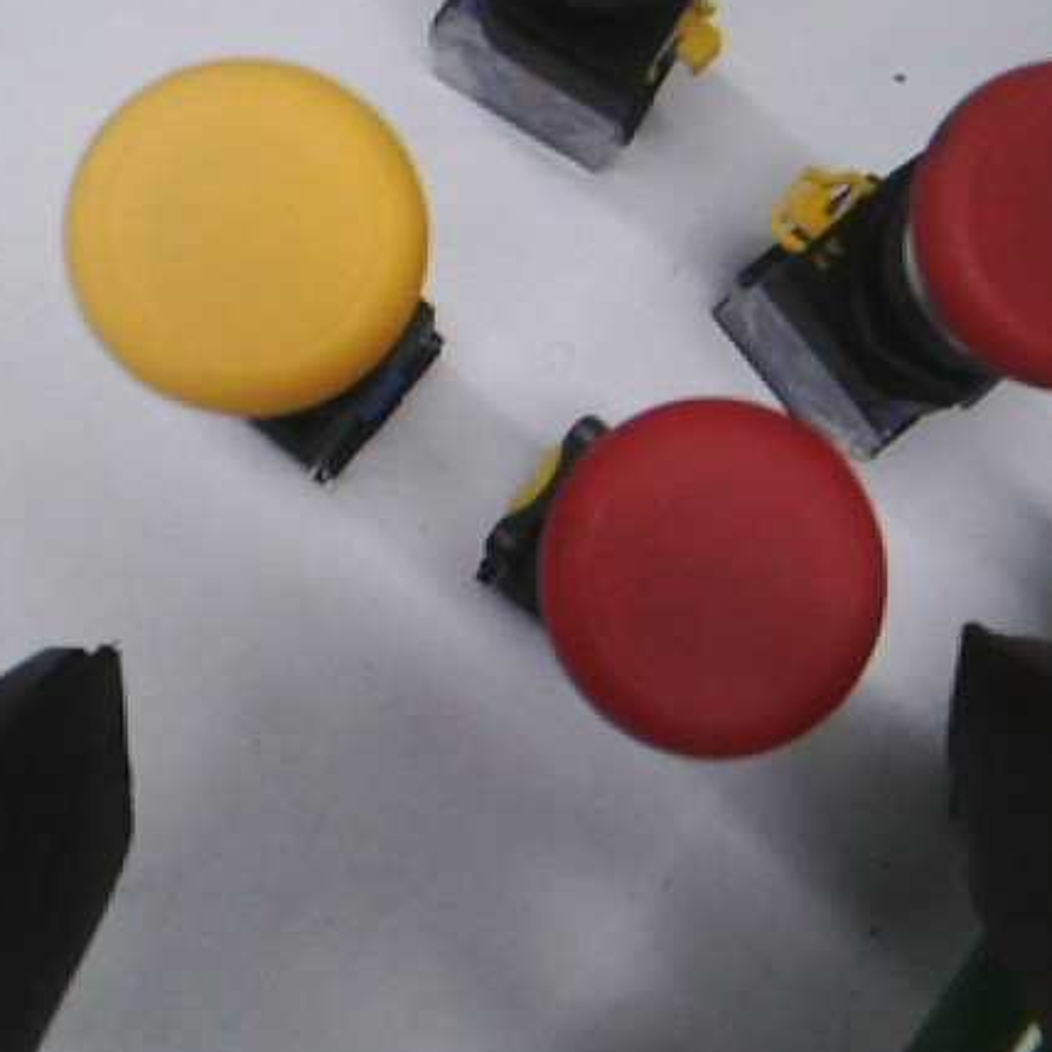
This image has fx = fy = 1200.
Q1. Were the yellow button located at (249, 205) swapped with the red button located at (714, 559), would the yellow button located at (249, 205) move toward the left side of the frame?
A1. no

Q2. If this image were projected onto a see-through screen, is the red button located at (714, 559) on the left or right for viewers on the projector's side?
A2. right

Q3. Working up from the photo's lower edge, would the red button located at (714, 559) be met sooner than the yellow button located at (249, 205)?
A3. yes

